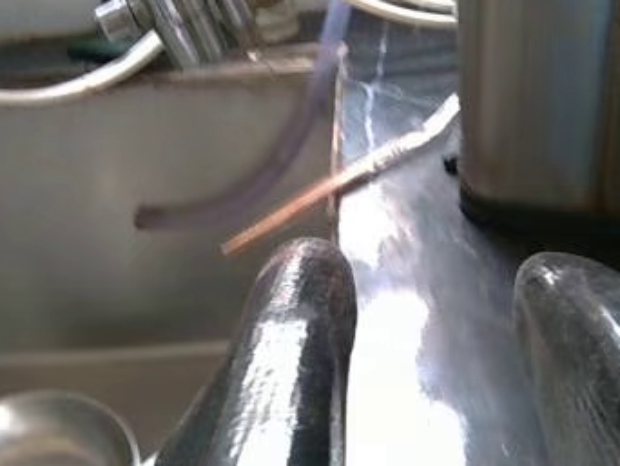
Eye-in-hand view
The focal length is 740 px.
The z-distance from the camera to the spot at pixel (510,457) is 181 mm.
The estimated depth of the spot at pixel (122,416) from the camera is 522 mm.
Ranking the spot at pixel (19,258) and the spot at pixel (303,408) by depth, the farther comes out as the spot at pixel (19,258).
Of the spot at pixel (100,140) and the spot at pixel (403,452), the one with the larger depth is the spot at pixel (100,140).
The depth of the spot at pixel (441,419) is 194 mm.
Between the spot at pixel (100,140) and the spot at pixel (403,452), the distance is 342 mm.
